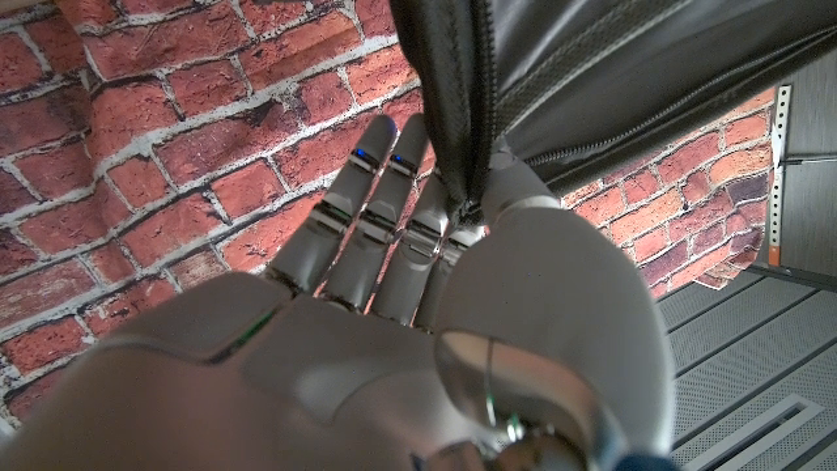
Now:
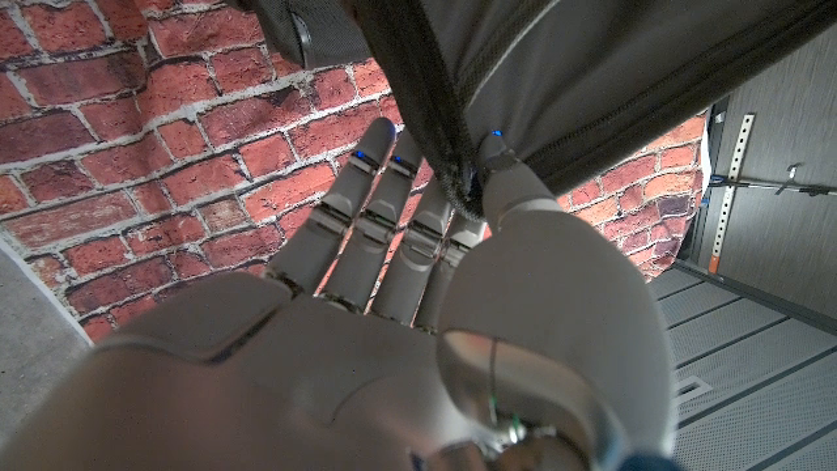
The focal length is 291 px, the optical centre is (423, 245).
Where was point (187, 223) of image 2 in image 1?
[156, 288]
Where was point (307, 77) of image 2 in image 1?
[291, 87]
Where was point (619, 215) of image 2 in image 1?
[685, 209]
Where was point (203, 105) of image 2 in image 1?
[160, 134]
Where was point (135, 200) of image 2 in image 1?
[92, 268]
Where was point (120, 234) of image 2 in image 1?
[76, 314]
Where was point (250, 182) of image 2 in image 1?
[228, 225]
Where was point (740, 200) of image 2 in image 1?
[793, 180]
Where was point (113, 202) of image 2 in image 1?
[64, 274]
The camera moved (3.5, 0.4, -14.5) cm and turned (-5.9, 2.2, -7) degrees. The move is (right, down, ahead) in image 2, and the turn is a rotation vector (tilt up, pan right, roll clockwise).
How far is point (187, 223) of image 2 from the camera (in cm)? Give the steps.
In image 1: (156, 288)
Lens distortion: small
Without the rotation = (156, 288) rotated by (5.9, -2.2, 7) degrees = (134, 224)
Disparity in x = 134 - 187 = -53 px
Pixels from centre = 134 - 423 = -289 px
Depth = (focal length · move right - pixels from centre · move ahead) / disparity = (291 · 3.5 - (-289) · (-14.5)) / (-53) = (1018.5 - 4190.5) / (-53) = -3172 / (-53) = 59.8 cm
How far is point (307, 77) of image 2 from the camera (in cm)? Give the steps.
In image 1: (291, 87)
Lens distortion: small, but non-square pixels can throw off triangulation
Depth ≈ 55.4 cm
